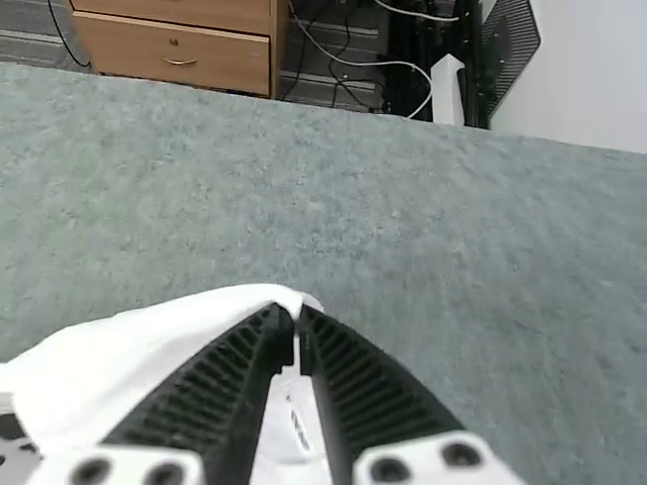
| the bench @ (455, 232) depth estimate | 37cm. |
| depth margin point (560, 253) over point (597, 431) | 5cm. |
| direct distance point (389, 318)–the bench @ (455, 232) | 9cm. |
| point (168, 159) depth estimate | 39cm. |
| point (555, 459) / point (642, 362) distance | 10cm. |
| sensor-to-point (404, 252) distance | 37cm. |
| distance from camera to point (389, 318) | 35cm. |
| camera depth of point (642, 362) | 34cm. |
